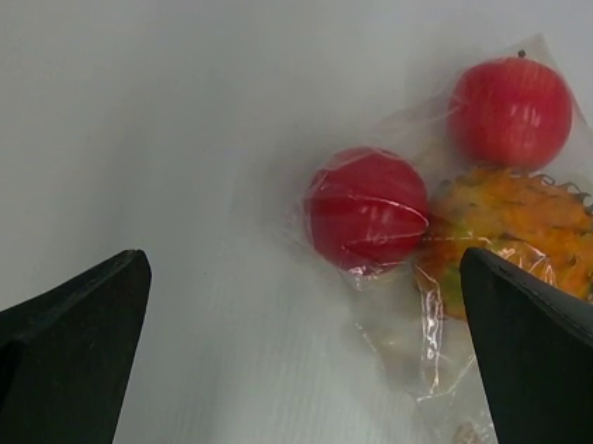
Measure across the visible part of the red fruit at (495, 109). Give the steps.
True span ≈ 7.7 cm
Opposite edges: (449, 103), (571, 119)
Apparent span = √((571 − 449)² + (119 − 103)²) = 123 px
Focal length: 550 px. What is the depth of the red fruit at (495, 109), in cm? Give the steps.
Distance from the camera = focal length × true span ÷ apparent span = 550 × 7.7 ÷ 123 = 34.4 cm
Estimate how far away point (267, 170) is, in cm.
37.3
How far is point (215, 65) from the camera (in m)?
0.381
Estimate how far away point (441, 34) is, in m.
0.421
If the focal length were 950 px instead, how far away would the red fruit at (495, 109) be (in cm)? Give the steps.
Distance from the camera = focal length × true span ÷ apparent span = 950 × 7.7 ÷ 123 = 59.5 cm
